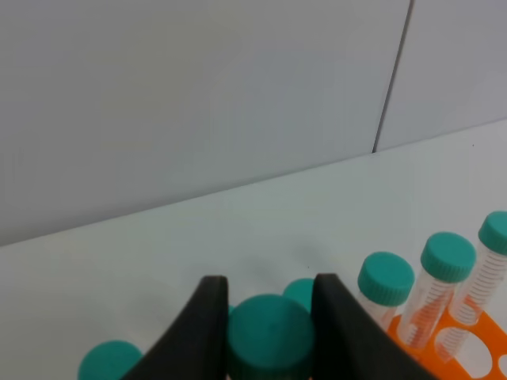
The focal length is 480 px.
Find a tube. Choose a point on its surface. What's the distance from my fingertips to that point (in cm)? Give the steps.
Where the fingertips would meet: pixel (271, 310), depth: about 12.4 cm
Tube: pixel (269, 336), depth: about 10.4 cm
Ahead = object depth - fingertip depth = 10.4 - 12.4 = -2.0 cm
Right of the fingertips: about -0.1 cm
Down from the fingertips: about 0.1 cm
Total distance = sqrt(ahead^2 + right^2 + down^2) = sqrt((-2.0)^2 + (-0.1)^2 + 0.1^2) = 2.0 cm
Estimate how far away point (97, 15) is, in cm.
29.8
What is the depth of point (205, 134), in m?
0.393
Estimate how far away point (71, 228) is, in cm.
39.0
